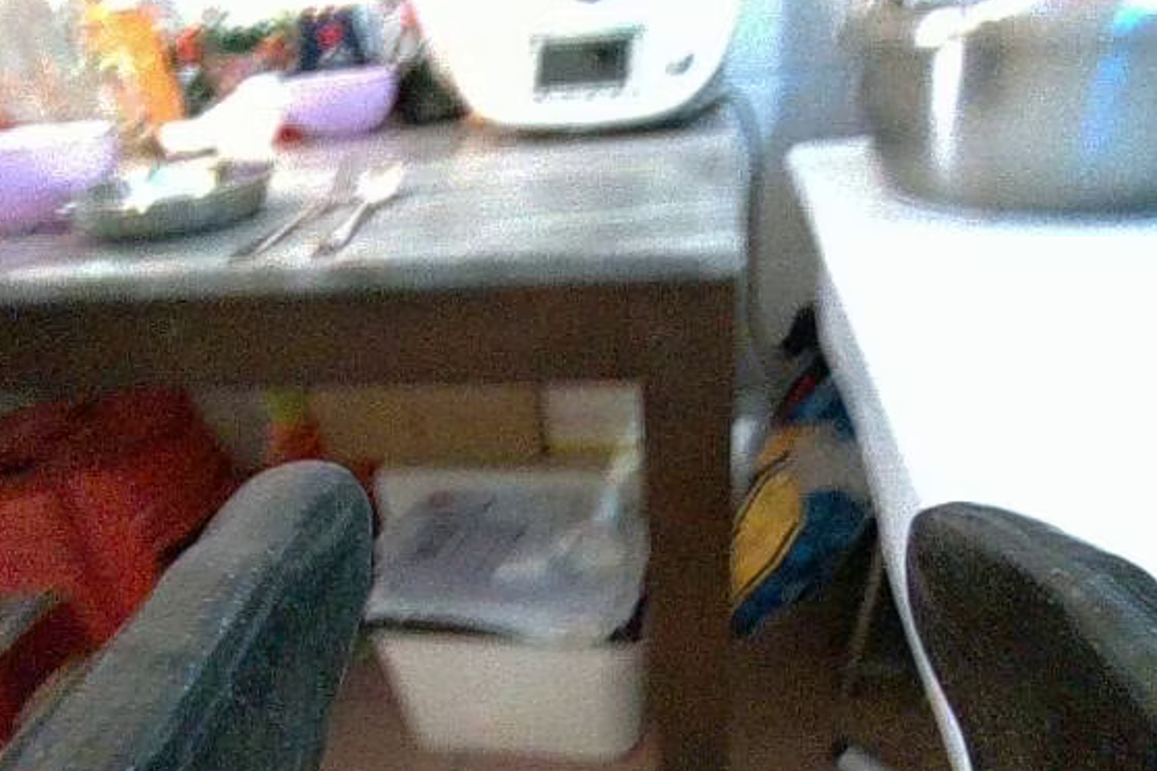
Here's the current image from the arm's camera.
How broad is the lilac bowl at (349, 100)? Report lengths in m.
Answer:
The physical width of the lilac bowl at (349, 100) comes out to 0.07 m.
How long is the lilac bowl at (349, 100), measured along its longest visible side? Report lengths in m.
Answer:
Based on the photo, the length of the lilac bowl at (349, 100) is estimated at 0.12 m.
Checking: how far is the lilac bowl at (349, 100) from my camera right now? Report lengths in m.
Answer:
The lilac bowl at (349, 100) sits 0.94 m from the camera.
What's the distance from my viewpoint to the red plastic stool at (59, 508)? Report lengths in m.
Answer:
The picture puts the red plastic stool at (59, 508) at a depth of 0.86 m.
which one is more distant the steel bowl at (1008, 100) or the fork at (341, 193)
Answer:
Of the two, the steel bowl at (1008, 100) and the fork at (341, 193), the farther is the fork.
